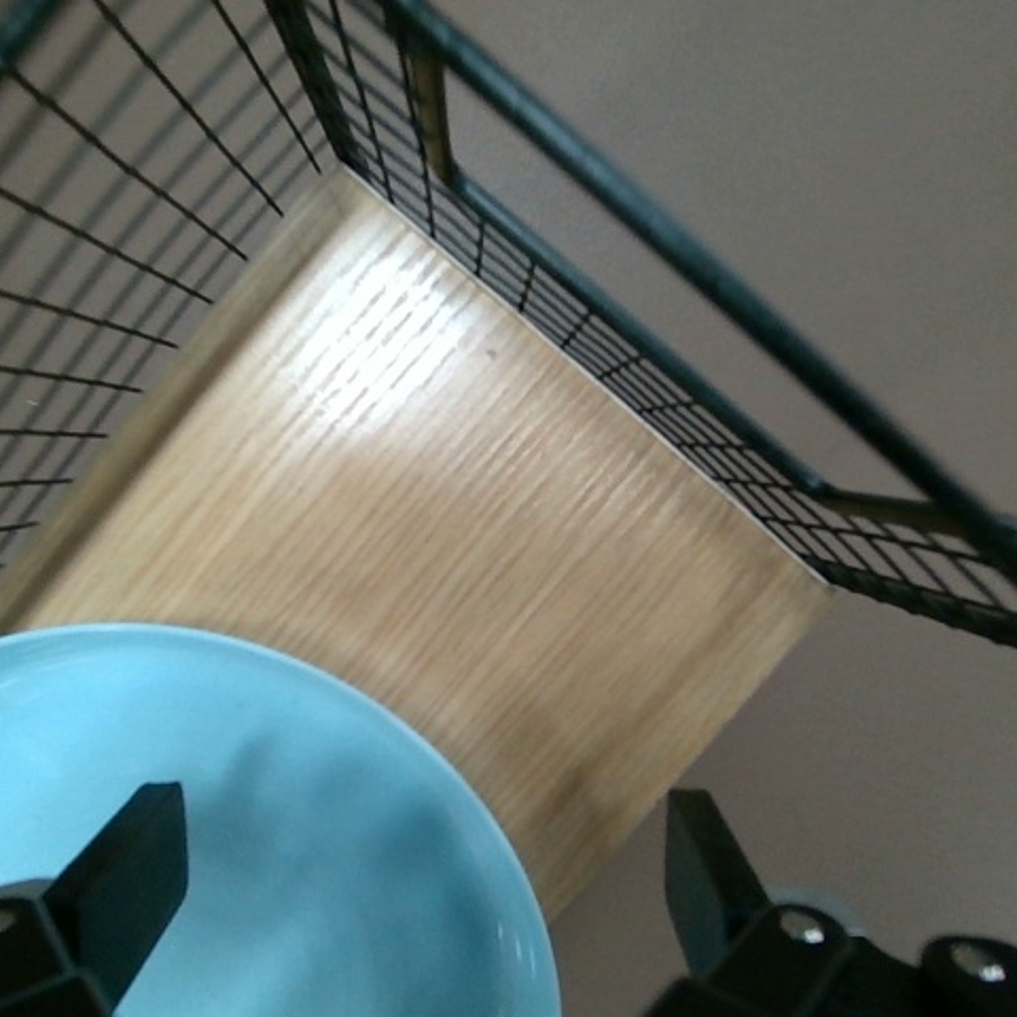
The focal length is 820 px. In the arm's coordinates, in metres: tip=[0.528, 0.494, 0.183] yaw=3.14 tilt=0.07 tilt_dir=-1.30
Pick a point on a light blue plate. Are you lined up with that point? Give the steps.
Light blue plate: at (359, 884)
Where the gripper would land: (439, 782)
Error right in the image ≈ -0.019 m
Error up in the image ≈ -0.026 m
Image right, in the arm's axes = (cos(yaw), sin(yaw)) = (cos(3.14), sin(3.14)) = (-1.000, 0.002)
Image up, in the arm's axes = (-sin(yaw), cos(yaw)) = (-0.002, -1.000)
Move = error right · image right + error up · image up = -0.019 · (-1.000, 0.002) + (-0.026) · (-0.002, -1.000) = (0.019, 0.026) m
Goal = tip + move = (0.528, 0.494) + (0.019, 0.026) = (0.547, 0.520) m
Distance to move = √(0.019² + 0.026²) = 0.032 m
Lined up (within 0.02 m)? 0.032 ≥ 0.02, so no
